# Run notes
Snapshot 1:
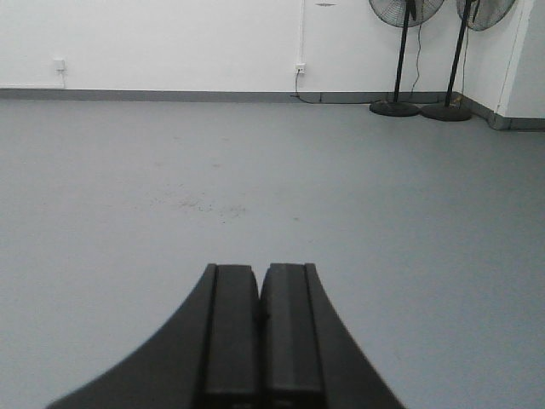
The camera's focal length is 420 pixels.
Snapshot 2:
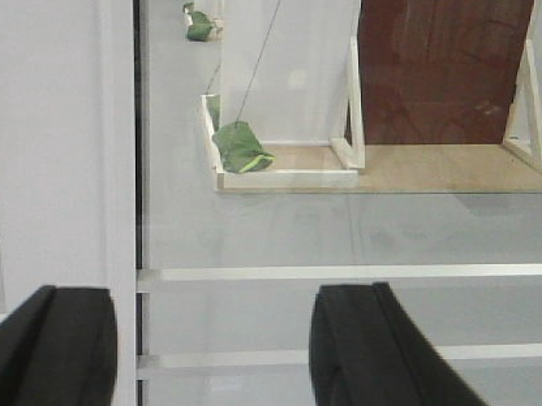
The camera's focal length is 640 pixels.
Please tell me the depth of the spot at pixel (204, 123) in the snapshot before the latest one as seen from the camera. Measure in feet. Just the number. 10.4
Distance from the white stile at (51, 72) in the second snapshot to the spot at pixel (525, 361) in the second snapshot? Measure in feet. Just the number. 1.2
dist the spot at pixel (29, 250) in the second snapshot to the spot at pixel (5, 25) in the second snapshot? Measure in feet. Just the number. 0.4
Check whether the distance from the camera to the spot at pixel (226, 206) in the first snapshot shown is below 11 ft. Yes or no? yes
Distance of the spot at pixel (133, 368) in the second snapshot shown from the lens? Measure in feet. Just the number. 1.4
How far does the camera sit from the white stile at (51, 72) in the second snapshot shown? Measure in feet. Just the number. 1.1
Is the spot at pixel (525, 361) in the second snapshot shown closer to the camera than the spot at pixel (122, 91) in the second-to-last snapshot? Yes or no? yes
